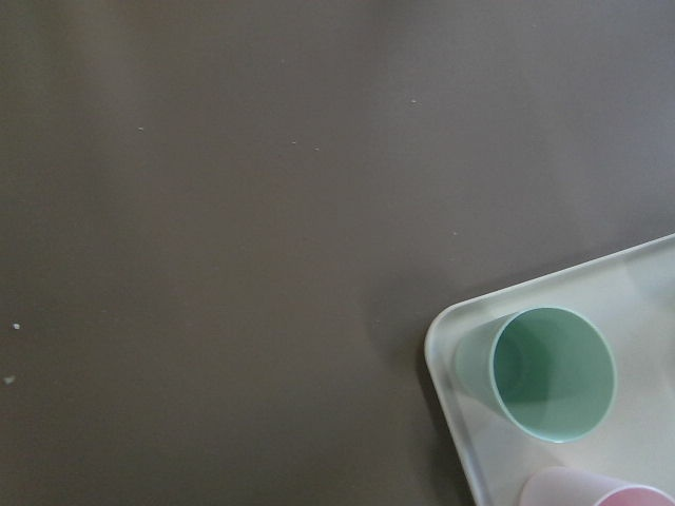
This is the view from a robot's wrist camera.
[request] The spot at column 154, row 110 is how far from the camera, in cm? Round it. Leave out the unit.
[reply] 36
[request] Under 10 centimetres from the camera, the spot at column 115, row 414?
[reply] No
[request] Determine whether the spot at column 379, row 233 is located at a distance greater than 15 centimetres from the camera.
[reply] Yes
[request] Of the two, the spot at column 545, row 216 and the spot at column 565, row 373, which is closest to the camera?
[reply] spot at column 565, row 373
